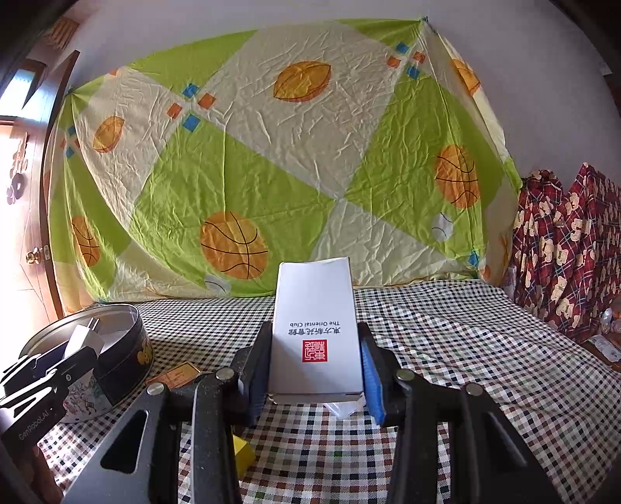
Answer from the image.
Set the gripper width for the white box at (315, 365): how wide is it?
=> around 0.039 m
